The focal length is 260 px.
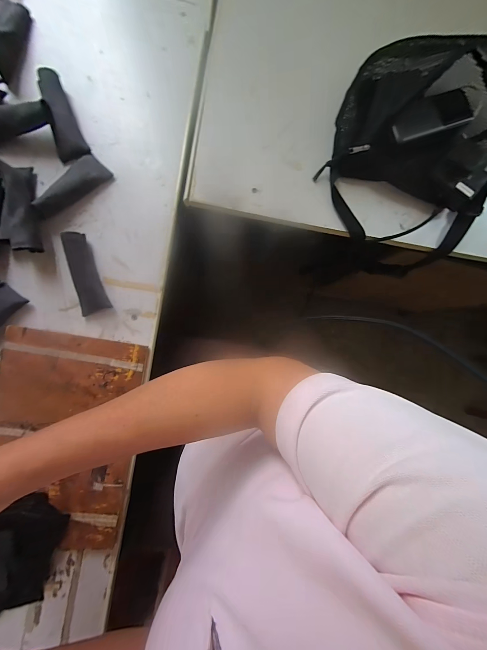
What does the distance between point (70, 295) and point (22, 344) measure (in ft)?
0.28

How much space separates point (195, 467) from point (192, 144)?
453 mm

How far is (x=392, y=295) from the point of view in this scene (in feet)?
3.79

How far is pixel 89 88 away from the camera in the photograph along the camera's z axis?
1.209ft

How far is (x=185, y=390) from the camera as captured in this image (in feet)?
0.66

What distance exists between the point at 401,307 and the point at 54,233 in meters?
1.28

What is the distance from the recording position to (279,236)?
80.8 cm

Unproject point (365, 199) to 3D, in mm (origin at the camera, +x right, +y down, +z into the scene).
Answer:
(191, -196, 403)

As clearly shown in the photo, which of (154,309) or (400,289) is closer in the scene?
(154,309)

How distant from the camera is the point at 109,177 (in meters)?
0.37

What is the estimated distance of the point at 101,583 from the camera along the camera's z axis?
353 mm

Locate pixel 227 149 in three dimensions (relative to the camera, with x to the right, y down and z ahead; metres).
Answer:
(-0.024, -0.262, 0.385)

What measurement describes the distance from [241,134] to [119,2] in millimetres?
261

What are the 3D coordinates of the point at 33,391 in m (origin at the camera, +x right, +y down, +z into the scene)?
(-0.281, 0.089, 0.345)

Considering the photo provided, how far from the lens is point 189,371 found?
0.700ft

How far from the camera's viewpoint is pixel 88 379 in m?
0.35

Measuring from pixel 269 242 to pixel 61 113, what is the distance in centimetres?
57.1

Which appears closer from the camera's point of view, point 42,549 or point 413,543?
point 413,543

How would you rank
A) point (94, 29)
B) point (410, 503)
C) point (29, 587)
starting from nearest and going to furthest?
point (410, 503) → point (29, 587) → point (94, 29)

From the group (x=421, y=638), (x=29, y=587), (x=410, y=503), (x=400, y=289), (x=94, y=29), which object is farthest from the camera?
(x=400, y=289)

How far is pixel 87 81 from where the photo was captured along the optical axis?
0.37 m

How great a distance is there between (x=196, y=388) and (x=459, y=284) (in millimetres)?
1138
